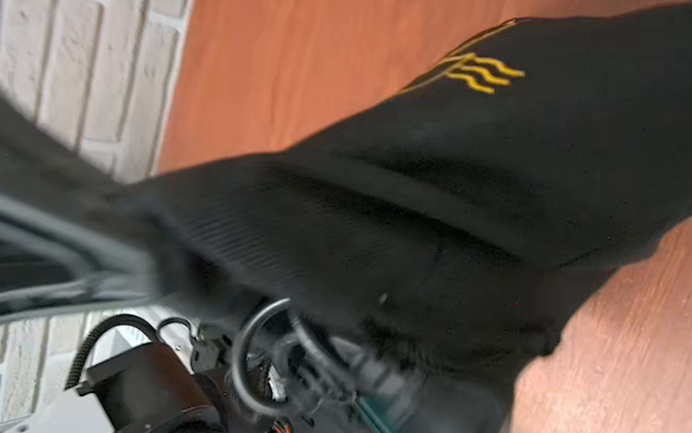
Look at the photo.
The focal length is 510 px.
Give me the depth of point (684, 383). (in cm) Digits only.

25.6

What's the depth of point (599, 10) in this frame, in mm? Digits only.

280

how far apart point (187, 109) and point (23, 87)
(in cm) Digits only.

18.1

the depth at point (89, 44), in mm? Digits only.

552

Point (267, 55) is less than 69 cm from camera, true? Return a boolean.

True

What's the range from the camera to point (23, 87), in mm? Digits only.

518

